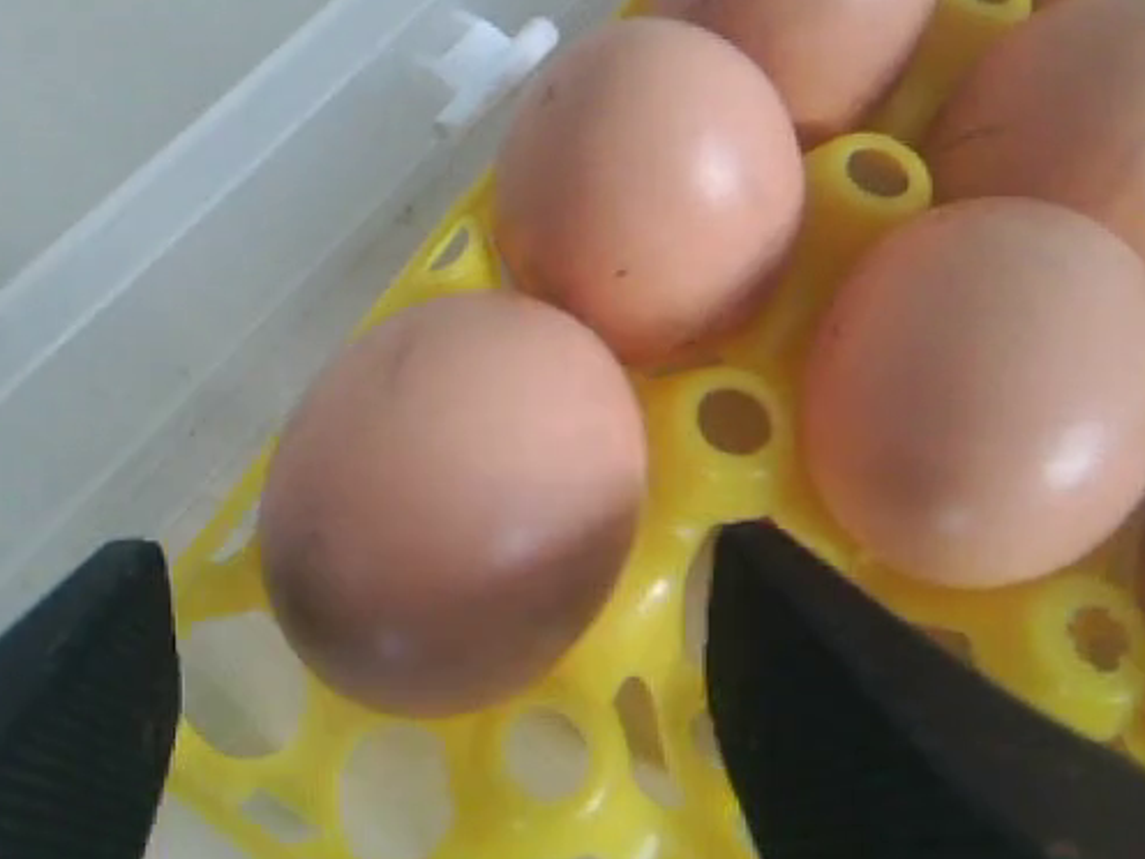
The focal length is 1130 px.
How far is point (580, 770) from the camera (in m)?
0.136
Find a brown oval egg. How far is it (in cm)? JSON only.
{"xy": [451, 504], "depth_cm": 11.9}
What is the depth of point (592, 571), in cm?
12.5
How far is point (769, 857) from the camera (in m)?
0.104
